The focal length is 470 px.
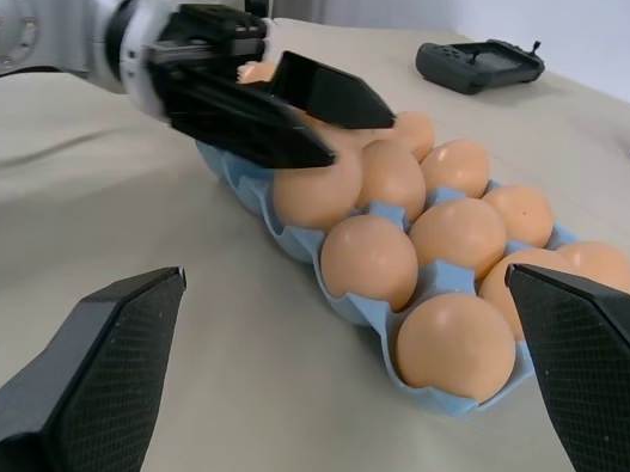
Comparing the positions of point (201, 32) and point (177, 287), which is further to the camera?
point (201, 32)

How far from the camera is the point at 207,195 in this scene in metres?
0.299

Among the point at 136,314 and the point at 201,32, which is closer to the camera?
the point at 136,314

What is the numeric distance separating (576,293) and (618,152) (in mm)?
499

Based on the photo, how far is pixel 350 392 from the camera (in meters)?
0.195

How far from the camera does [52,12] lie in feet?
0.733

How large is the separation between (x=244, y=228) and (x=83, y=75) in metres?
0.118

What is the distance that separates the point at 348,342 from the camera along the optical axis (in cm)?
21.8

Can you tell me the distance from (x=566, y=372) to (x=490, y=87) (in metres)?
0.603

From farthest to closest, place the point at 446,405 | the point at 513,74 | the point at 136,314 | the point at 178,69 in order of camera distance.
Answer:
the point at 513,74 > the point at 178,69 > the point at 446,405 > the point at 136,314

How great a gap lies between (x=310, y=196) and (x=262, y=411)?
9.9cm

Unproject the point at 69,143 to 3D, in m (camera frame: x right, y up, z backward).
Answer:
(-0.168, 0.063, -0.328)

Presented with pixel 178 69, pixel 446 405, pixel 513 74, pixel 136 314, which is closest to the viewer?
pixel 136 314

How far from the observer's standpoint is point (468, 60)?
57.3 centimetres

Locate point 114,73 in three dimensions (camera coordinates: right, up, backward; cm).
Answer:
(-10.1, 8.2, -24.1)

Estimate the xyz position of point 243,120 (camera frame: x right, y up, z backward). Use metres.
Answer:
(-0.031, 0.050, -0.205)

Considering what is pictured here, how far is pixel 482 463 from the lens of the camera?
176 mm

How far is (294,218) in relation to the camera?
8.94 inches

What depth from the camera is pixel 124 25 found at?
0.737 feet

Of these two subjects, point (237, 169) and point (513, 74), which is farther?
point (513, 74)

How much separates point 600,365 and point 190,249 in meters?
0.215

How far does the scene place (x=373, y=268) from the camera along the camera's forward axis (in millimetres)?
197

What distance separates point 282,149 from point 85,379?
15.9cm
